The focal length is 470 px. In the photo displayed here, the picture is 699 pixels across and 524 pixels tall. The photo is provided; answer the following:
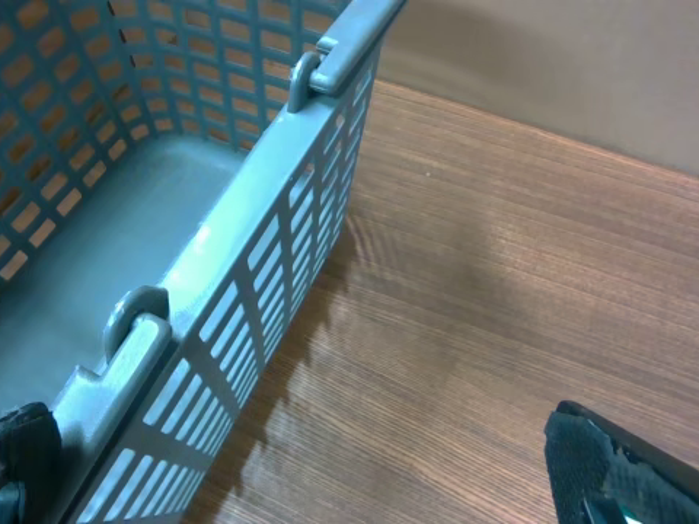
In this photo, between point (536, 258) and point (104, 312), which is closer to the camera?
point (104, 312)

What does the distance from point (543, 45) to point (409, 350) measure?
12.32 inches

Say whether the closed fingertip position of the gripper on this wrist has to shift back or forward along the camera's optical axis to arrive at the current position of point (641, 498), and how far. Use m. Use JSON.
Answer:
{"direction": "back", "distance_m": 0.025}

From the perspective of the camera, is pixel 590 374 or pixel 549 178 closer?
pixel 590 374

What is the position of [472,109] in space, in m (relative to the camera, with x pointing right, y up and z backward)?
(0.136, 0.171, -0.544)

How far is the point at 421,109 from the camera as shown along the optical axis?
0.544 metres

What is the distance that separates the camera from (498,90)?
52.1 centimetres

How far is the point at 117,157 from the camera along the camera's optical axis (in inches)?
17.79

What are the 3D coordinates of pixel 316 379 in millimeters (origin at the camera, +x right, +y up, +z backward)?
(-28, -96, -388)

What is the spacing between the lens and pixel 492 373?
1.296 ft

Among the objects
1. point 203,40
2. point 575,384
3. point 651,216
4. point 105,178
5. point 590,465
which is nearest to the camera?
point 590,465

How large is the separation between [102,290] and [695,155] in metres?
0.570

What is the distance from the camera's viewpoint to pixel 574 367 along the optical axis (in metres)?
0.399

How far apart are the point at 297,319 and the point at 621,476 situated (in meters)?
0.349

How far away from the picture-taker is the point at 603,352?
406 mm

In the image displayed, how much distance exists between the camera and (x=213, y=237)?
135 millimetres

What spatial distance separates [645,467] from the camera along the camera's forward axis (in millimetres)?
73

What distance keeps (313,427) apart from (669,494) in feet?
1.068

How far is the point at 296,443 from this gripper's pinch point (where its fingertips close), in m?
0.290

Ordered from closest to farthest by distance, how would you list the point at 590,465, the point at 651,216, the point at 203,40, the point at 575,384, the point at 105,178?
the point at 590,465
the point at 203,40
the point at 575,384
the point at 105,178
the point at 651,216

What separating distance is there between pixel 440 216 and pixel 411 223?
0.098 ft

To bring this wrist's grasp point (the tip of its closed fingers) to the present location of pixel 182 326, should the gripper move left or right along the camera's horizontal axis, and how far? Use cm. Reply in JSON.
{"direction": "left", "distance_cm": 3.4}

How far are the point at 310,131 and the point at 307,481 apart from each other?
0.281 m

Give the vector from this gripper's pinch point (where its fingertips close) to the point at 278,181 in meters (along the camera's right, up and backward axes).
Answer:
(-0.013, 0.060, -0.054)

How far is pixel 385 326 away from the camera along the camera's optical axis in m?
0.413

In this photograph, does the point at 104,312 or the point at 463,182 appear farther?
the point at 463,182

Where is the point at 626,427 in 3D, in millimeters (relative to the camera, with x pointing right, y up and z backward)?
(210, -126, -378)
